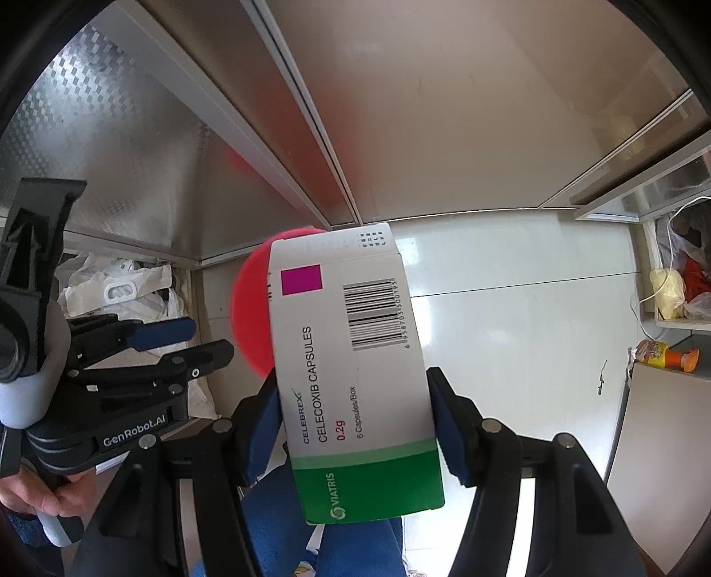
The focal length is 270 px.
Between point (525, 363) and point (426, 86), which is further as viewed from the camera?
point (525, 363)

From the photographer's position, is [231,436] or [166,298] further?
[166,298]

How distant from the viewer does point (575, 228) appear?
485mm

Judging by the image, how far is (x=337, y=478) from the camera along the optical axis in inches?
2.99

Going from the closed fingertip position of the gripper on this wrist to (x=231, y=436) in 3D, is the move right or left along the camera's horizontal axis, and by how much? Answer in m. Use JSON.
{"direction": "left", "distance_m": 0.038}

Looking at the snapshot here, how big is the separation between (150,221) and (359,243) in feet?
0.99

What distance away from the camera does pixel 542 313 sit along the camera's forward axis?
0.50m

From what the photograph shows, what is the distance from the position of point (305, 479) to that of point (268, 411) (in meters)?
0.03

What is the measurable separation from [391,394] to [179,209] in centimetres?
30.7

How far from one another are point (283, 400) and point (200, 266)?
1.730 feet

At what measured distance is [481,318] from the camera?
20.24 inches

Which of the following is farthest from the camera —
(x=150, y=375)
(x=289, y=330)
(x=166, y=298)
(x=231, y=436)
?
(x=166, y=298)

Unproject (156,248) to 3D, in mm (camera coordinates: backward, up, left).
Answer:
(-343, 87, 323)

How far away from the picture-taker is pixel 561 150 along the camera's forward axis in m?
0.21

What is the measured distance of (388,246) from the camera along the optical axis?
0.350ft

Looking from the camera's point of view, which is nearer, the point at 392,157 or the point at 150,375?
the point at 150,375

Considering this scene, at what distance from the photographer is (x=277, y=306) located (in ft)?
0.32

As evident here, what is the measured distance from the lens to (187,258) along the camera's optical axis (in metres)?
0.44

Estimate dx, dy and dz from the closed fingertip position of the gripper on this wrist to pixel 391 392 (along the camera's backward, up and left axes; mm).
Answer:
(44, 7, -10)

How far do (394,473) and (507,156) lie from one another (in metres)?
0.32

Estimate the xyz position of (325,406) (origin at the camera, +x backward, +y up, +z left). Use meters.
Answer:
(-0.083, -0.033, 0.010)

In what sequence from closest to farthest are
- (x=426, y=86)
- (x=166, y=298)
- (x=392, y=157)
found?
(x=426, y=86) < (x=392, y=157) < (x=166, y=298)

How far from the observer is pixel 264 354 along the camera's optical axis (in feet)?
1.22

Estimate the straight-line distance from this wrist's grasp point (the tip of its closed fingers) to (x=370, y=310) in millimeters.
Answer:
49

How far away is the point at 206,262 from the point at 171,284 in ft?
0.29

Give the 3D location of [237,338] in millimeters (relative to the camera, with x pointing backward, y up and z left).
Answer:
(-323, -45, 153)

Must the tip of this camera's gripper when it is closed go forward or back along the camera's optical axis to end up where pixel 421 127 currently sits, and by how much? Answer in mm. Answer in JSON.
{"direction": "forward", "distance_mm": 63}
